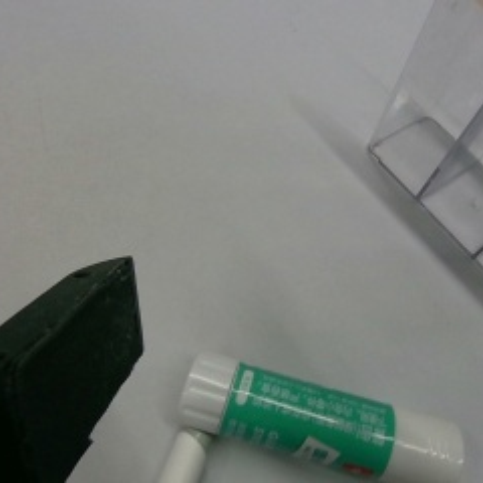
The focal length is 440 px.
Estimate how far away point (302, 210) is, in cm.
21.6
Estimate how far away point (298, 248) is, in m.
0.204
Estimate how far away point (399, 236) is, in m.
0.220
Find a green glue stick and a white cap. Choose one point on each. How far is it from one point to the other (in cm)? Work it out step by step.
Green glue stick: at (371, 439), depth ≈ 14.4 cm
White cap: at (206, 393), depth ≈ 14.1 cm
Difference in the image plane ≈ 5.6 cm
Depth difference = 14.4 - 14.1 = 0.3 cm
Straight-line distance = sqrt(difference in the image plane^2 + depth difference^2) = sqrt(5.6^2 + 0.3^2) = 5.6 cm
